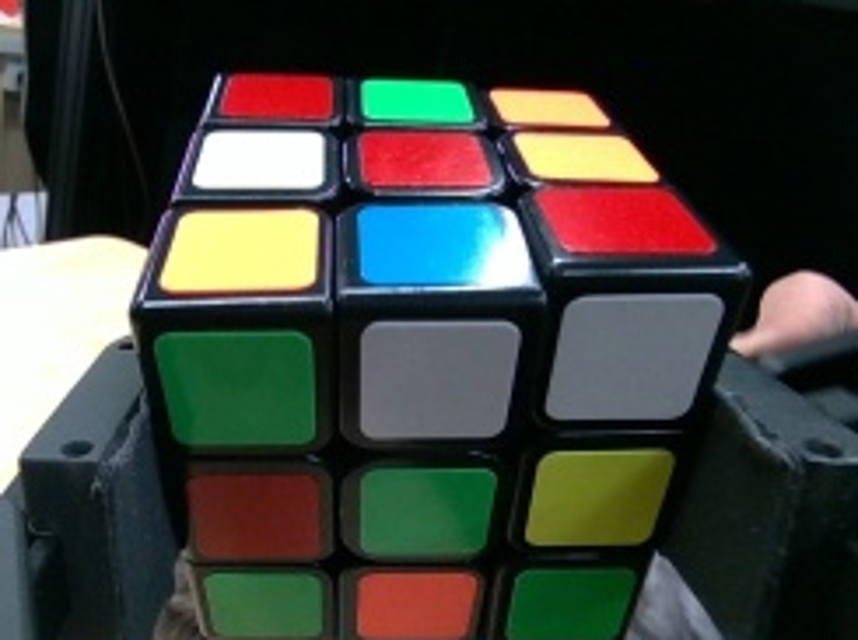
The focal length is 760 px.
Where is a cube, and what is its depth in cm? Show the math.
Position in the image: (432, 358)
Opposite edges: (140, 351), (713, 374)
Size in pixels = sqrt((713 - 140)^2 + (374 - 351)^2) = 573 px
Physical size: about 5.9 cm
Depth = focal length * physical size / size in pixels = 760 * 5.9 / 573 = 7.8 cm
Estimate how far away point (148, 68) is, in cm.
147.5
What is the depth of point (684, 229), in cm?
7.8
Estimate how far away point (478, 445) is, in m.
0.083
